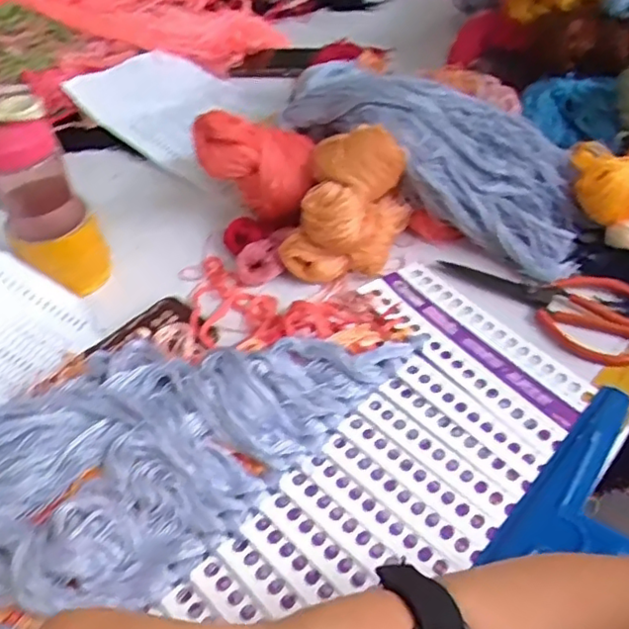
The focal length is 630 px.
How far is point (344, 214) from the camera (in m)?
0.569
